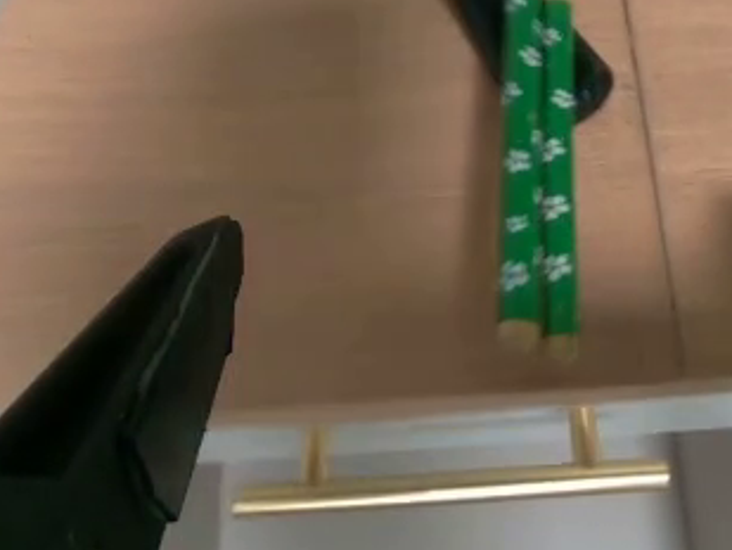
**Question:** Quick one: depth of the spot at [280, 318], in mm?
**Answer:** Approximately 158 millimeters

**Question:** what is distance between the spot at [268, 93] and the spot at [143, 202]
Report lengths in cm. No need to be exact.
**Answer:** Approximately 4 centimeters

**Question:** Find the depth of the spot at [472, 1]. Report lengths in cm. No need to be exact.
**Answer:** Approximately 17 centimeters

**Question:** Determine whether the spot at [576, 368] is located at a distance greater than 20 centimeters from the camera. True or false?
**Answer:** False

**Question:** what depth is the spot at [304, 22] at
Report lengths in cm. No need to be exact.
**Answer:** Approximately 18 centimeters

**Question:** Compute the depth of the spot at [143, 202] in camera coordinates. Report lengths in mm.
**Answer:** Approximately 170 millimeters

